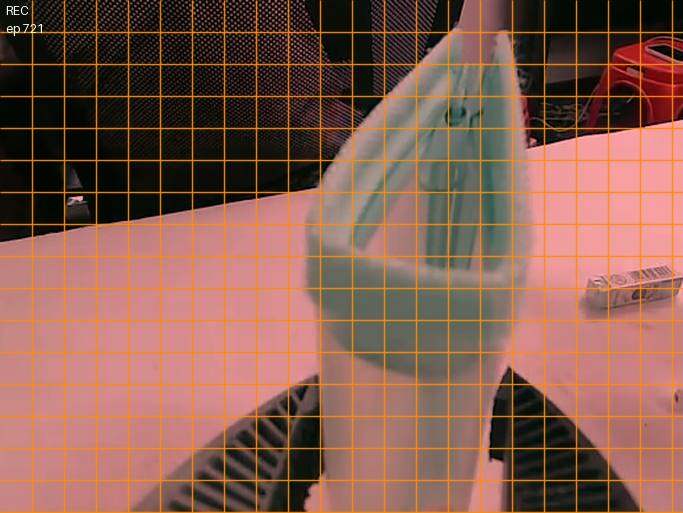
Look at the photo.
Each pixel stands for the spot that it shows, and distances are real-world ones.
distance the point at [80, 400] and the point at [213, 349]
8 cm.

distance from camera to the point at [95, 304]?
41 cm.

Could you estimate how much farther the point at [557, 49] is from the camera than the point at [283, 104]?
104 cm.

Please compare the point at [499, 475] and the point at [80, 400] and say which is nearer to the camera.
The point at [499, 475].

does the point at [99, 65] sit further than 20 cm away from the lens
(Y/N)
Y.

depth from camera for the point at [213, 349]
37 cm.

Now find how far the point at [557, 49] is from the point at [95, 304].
160 cm.

